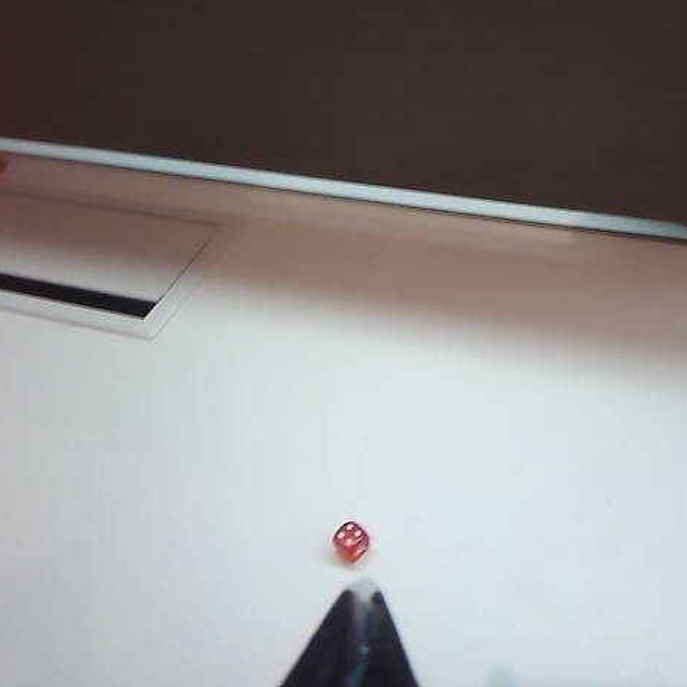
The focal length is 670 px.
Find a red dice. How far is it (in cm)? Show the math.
Pixel: (353, 540)
Endpoints: (337, 530), (364, 557)
Size in the image = √((364 - 337)² + (557 - 530)²) = 38 px
True size ≈ 1.7 cm
Depth = focal length · true size / size in the image = 670 · 1.7 / 38 = 30.0 cm
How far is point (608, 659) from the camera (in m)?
0.26
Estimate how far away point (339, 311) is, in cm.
40.5
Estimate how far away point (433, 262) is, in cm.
43.1
